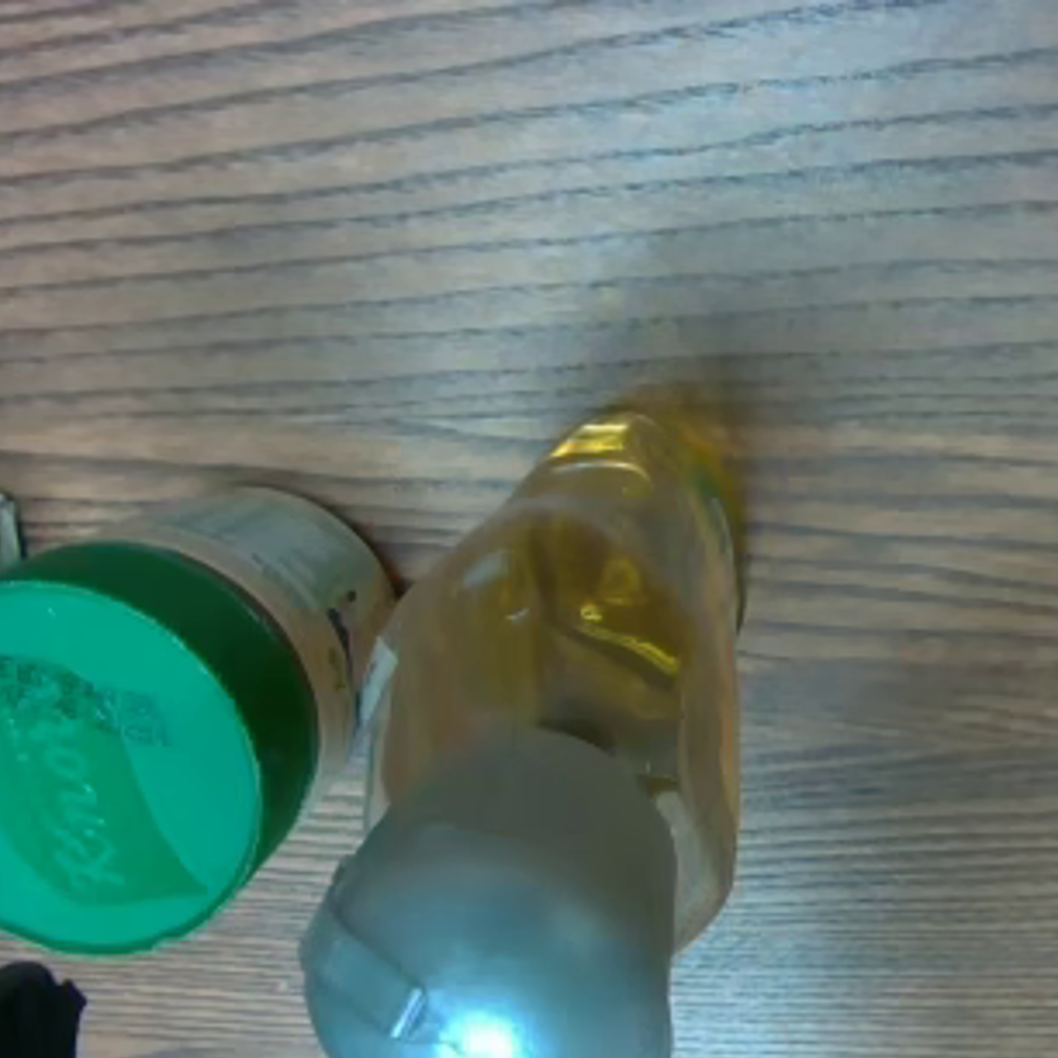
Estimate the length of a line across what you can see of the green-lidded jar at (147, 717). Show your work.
Real size: about 6.1 cm
Endpoints: (59, 548), (237, 888)
Size in pixels = sqrt((237 - 59)^2 + (888 - 548)^2) = 384 px
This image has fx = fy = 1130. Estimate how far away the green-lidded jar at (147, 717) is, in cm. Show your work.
Depth = focal length * real size / size in pixels = 1130 * 6.1 / 384 = 18.0 cm
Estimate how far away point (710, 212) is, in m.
0.23
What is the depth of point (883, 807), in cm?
26.0
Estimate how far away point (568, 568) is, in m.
0.13
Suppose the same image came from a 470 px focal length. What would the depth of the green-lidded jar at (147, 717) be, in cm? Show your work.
Depth = focal length * real size / size in pixels = 470 * 6.1 / 384 = 7.5 cm
